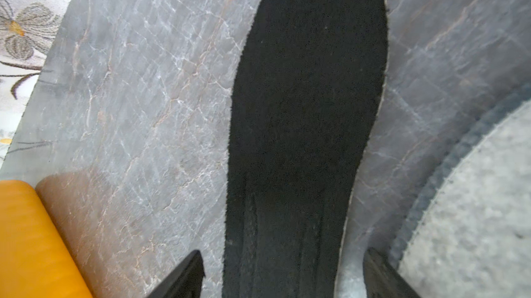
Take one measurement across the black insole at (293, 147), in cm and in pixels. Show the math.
Physical span: about 7.4 cm
Edge pixels: (229, 139), (360, 157)
Span in pixels = sqrt((360 - 229)^2 + (157 - 139)^2) = 132 px
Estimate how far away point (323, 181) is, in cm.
10.1
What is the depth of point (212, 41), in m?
0.14
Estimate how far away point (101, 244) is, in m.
0.23
